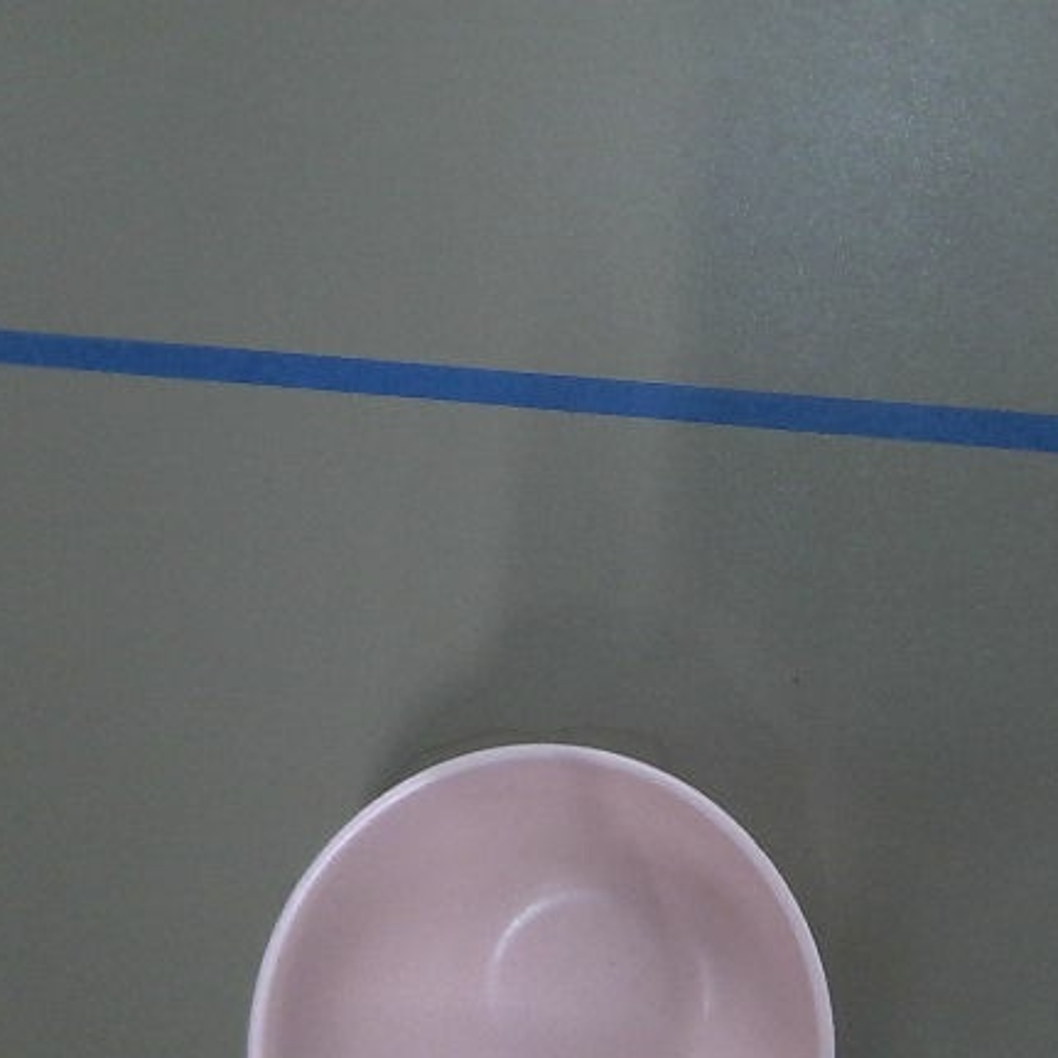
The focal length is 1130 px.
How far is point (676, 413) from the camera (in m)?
0.31
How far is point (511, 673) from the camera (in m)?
0.30
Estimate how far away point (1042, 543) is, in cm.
29.3
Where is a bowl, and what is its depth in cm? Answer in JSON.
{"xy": [543, 970], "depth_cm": 28.5}
